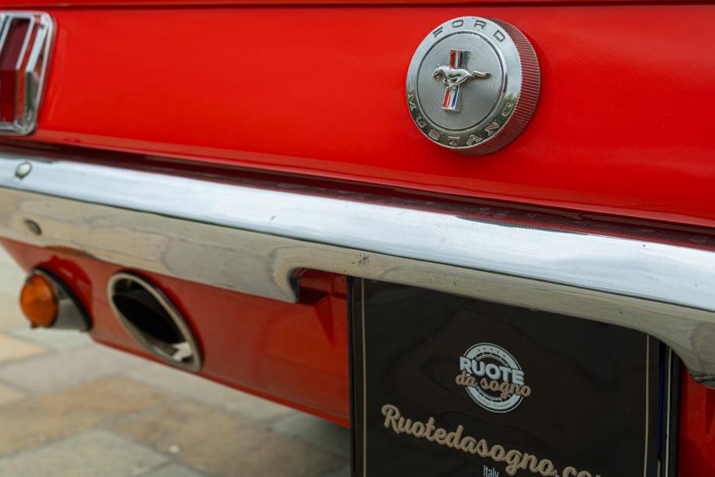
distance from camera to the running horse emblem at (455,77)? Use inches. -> Estimated at 45.7in.
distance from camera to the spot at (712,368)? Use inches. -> Estimated at 42.7in.
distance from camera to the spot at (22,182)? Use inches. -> Estimated at 57.1in.
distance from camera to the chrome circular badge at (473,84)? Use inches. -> Estimated at 45.5in.
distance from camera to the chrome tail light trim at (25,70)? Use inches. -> Estimated at 56.9in.
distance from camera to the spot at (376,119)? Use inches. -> Estimated at 48.2in.
